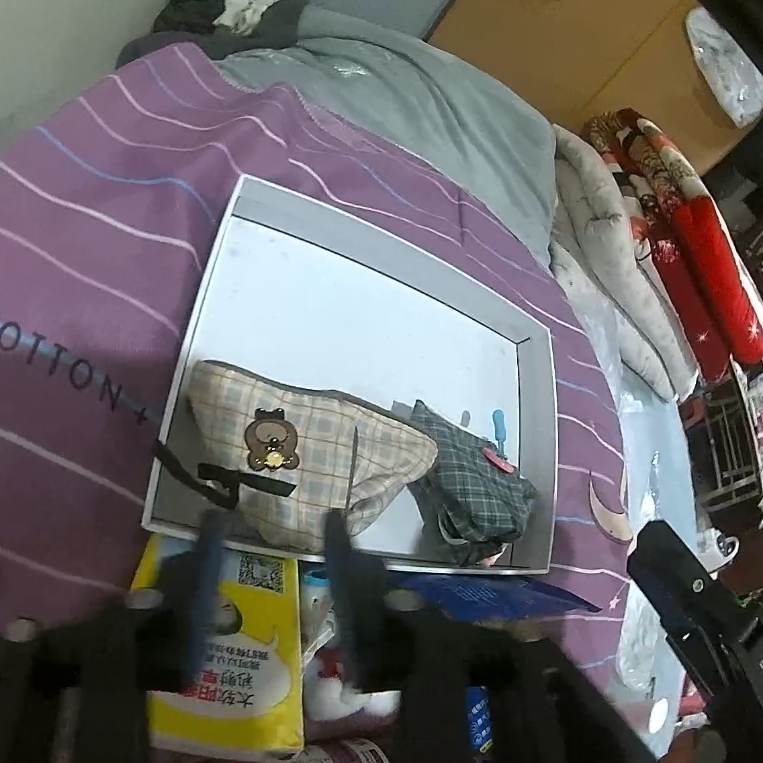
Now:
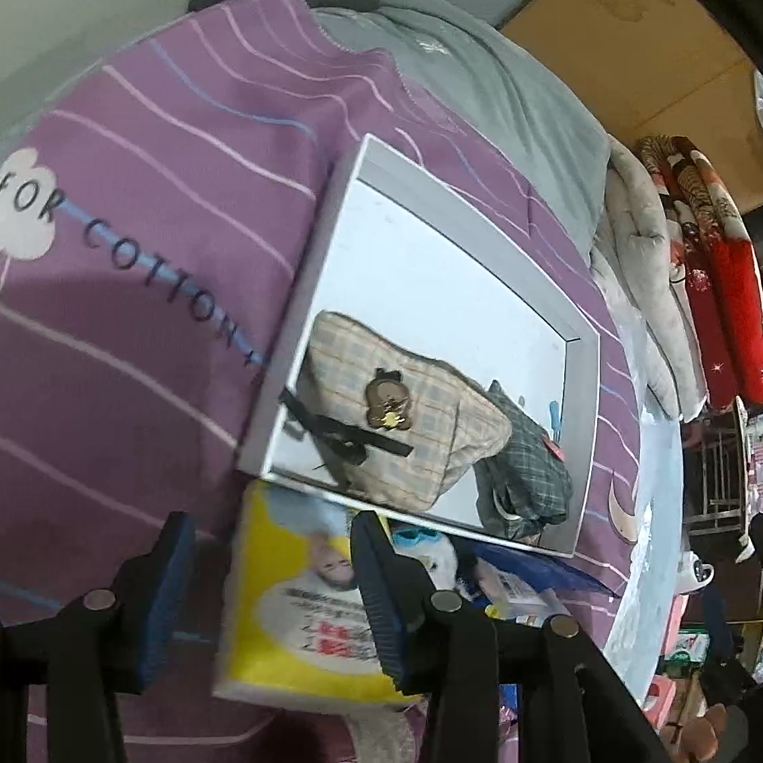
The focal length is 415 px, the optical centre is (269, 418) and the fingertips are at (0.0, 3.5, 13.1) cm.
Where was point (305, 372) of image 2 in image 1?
[181, 423]
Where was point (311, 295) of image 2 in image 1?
[184, 347]
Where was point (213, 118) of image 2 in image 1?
[96, 191]
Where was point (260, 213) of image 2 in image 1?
[137, 277]
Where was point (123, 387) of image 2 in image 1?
[14, 455]
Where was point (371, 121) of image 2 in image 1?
[259, 160]
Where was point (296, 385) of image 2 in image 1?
[168, 437]
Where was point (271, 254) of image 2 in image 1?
[149, 314]
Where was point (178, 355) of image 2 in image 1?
[61, 422]
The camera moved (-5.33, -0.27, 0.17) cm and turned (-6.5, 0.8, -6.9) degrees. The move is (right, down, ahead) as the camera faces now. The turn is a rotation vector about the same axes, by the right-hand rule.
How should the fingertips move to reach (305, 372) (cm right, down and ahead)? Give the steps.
Same point in image 1: (181, 423)
Lens distortion: small
Corrected for the turn = (181, 423) rotated by (6.5, -0.8, 6.9) degrees = (177, 365)
Shift in x = 177 - 305 = -128 px
Pixels from centre = 177 - 269 = -92 px
Depth = (focal length * move right - pixels from centre * move ahead) / shift = (415 * (-5.33) - (-92) * 0.17) / (-128) = (-2211.95 - (-15.64)) / (-128) = -2196.31 / (-128) = 17.2 cm
Right of the camera = (x - centre x) * depth / focal length = (305 - 269) * 17.2 / 415 = 1.5 cm
Down from the camera = (y - centre y) * depth / focal length = (372 - 418) * 17.2 / 415 = -1.9 cm
Offset = (right, down, depth) - fingertips = (1.5, -1.9, 17.2) - (0.0, 3.5, 13.1) = (1.5, -5.4, 4.1) cm
Between the fingers? no
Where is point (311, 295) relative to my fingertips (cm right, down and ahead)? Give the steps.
Same point in image 1: (184, 347)
Lens distortion: small
Corrected for the turn = (184, 347) rotated by (6.5, -0.8, 6.9) degrees = (188, 287)
Shift in x = 188 - 311 = -123 px
Pixels from centre = 188 - 269 = -81 px
Depth = (focal length * move right - pixels from centre * move ahead) / shift = (415 * (-5.33) - (-81) * 0.17) / (-123) = (-2211.95 - (-13.77)) / (-123) = -2198.18 / (-123) = 17.9 cm
Right of the camera ≈ 1.9 cm
Down from the camera ≈ -5.5 cm
Offset = (right, down, depth) - fingertips = (1.9, -5.5, 17.9) - (0.0, 3.5, 13.1) = (1.9, -9.0, 4.8) cm
Between the fingers? no
